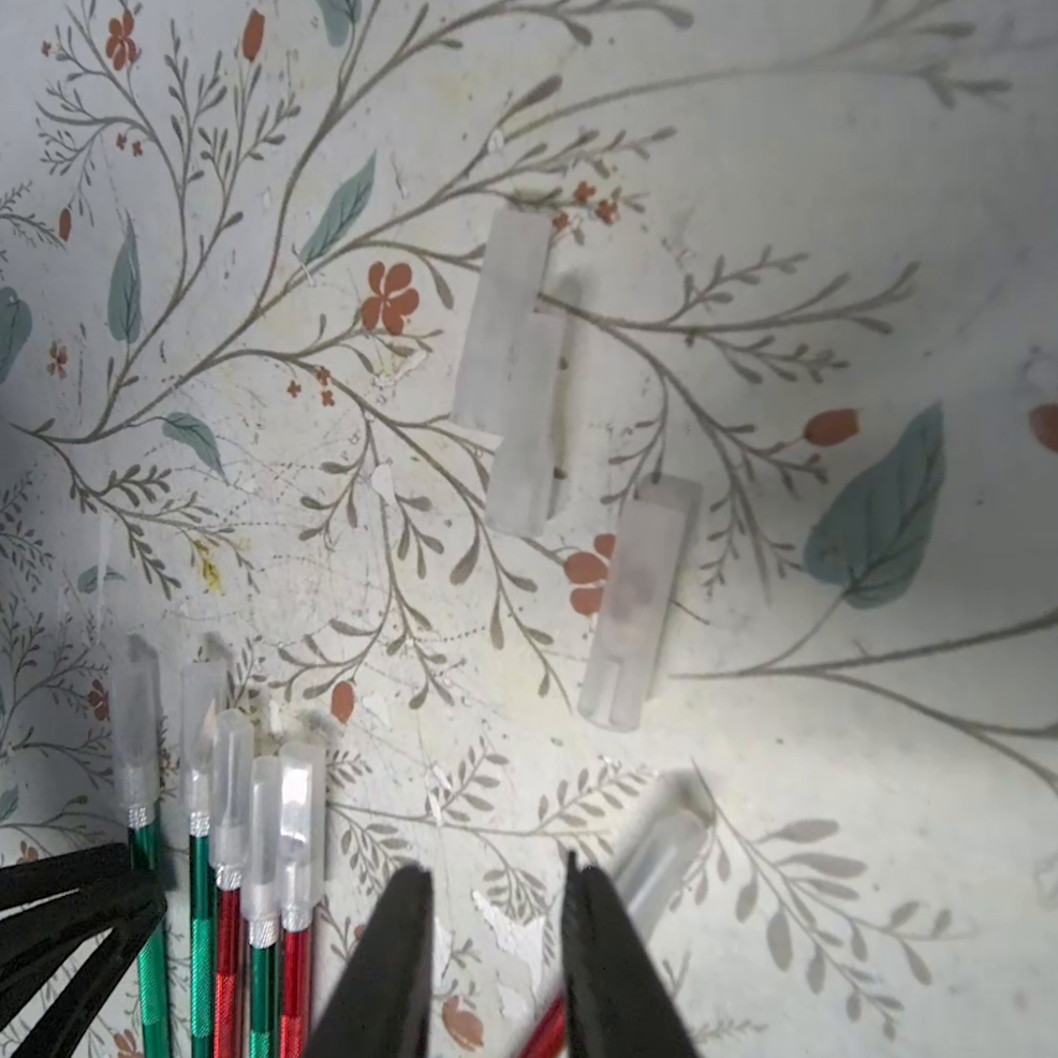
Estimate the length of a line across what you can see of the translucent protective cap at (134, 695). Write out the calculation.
True span ≈ 5.3 cm
Edges: (132, 634), (139, 809)
Apparent span = sqrt((139 - 132)^2 + (809 - 634)^2) = 175 px
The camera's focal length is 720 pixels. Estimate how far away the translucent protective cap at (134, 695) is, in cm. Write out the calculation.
Distance from the camera = focal length * true span / apparent span = 720 * 5.3 / 175 = 21.8 cm
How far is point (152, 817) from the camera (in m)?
0.229
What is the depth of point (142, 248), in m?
0.197
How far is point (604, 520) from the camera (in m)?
0.144
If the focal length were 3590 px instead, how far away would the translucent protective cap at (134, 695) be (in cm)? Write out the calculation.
Distance from the camera = focal length * true span / apparent span = 3590 * 5.3 / 175 = 108.7 cm
